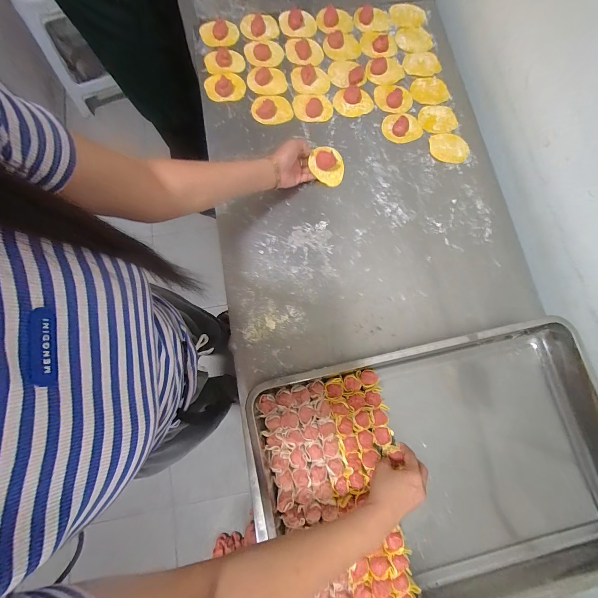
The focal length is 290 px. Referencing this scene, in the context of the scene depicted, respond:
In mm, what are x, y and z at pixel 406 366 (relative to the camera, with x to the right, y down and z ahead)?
(196, 124, 529)

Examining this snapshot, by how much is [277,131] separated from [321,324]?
424 mm

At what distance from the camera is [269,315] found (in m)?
0.54

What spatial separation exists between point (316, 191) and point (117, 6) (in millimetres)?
632

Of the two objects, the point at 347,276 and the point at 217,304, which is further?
the point at 217,304

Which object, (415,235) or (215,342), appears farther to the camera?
(215,342)

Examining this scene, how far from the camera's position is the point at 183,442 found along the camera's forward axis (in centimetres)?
47.7

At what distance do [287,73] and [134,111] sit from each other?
131.0 cm

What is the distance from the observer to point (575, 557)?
465mm

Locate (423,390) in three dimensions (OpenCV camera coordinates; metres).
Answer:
(0.230, 0.168, 0.533)

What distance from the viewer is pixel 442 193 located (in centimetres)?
60.4

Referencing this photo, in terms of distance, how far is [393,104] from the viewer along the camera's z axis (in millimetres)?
650

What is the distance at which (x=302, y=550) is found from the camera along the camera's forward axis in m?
0.31

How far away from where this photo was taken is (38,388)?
174mm

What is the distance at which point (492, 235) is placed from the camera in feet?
1.95

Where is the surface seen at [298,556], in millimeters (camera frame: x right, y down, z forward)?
(-1, 271, 304)

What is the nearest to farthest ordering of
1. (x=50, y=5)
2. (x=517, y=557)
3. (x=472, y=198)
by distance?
(x=517, y=557), (x=472, y=198), (x=50, y=5)

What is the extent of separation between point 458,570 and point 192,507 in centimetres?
104.7

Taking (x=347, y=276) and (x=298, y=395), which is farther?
(x=347, y=276)

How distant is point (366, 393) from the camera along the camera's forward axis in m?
0.49

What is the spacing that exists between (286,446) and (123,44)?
100.8 centimetres

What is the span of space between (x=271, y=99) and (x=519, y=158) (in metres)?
0.54

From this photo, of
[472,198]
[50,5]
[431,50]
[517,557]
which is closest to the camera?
[517,557]
